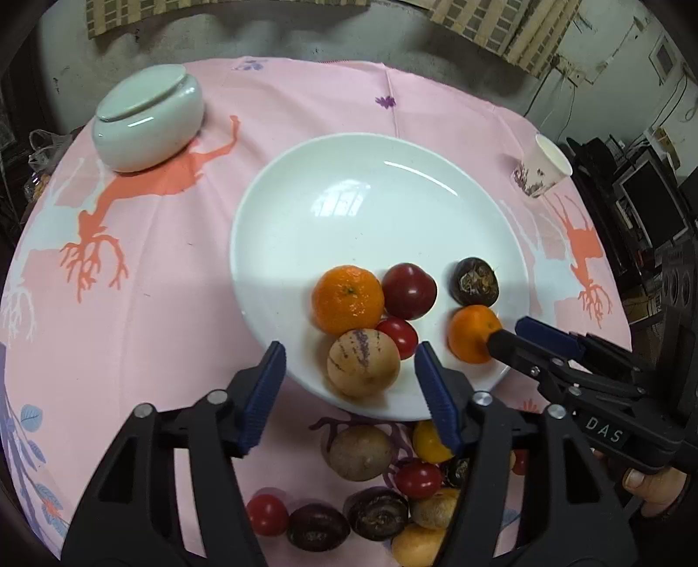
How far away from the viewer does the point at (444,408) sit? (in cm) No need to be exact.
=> ~8 cm.
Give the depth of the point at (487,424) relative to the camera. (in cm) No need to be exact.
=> ~6 cm.
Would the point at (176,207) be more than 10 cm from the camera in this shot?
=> Yes.
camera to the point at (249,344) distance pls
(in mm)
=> ~173 mm.
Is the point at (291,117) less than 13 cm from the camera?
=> No.
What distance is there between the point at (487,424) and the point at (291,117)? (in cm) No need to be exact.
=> ~32 cm.
